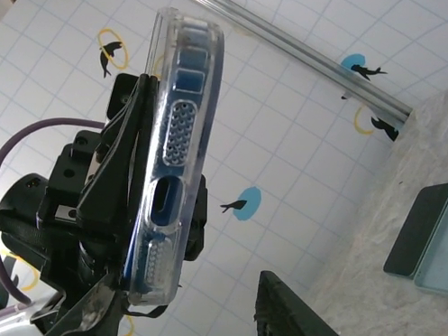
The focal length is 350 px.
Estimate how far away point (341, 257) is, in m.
0.67
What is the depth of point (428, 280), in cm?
42.7
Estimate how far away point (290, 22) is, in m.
0.79
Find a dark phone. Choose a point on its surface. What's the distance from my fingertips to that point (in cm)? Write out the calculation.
Where the fingertips would meet: pixel (189, 290), depth: about 9.5 cm
Dark phone: pixel (424, 217), depth: about 49.3 cm
Forward = object depth - fingertip depth = 49.3 - 9.5 = 39.8 cm
Right of the fingertips: about 34.0 cm
Down from the fingertips: about 4.4 cm
Total distance = sqrt(forward^2 + right^2 + down^2) = sqrt(39.8^2 + 34.0^2 + 4.4^2) = 52.5 cm
